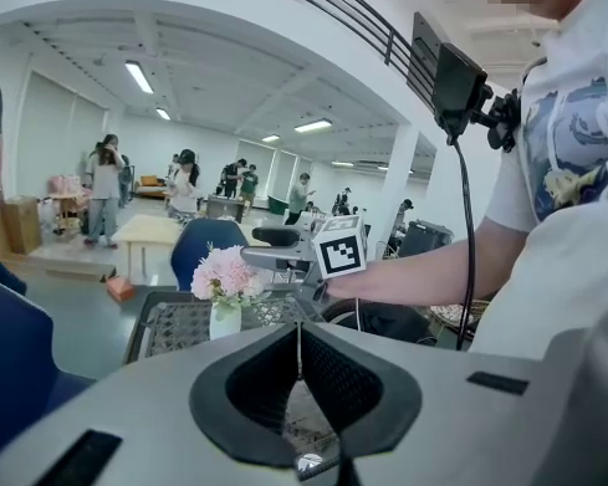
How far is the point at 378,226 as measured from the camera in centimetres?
268.9

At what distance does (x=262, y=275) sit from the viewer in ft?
1.12

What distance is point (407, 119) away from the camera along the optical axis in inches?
82.51

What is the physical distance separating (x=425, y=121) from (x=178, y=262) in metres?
3.50

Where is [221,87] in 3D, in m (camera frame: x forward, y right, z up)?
(2.605, -1.476, 2.830)

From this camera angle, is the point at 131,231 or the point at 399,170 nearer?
the point at 131,231

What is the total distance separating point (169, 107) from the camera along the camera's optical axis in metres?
3.58

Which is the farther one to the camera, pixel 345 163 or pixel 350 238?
pixel 345 163

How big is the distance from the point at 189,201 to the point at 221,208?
1.99m

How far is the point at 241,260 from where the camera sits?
1.069 feet

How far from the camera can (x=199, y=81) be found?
2372 millimetres

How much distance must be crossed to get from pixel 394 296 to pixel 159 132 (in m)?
6.80

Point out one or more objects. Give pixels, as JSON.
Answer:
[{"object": "small white vase", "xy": [226, 318]}, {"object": "hall", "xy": [100, 183]}]

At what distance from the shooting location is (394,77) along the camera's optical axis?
1.73 m

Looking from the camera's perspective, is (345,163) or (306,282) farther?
(345,163)

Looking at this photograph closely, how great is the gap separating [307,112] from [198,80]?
2164 mm

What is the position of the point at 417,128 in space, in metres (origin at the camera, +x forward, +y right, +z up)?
(2.229, 1.661, 1.633)

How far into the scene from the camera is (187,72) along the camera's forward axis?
6.710ft
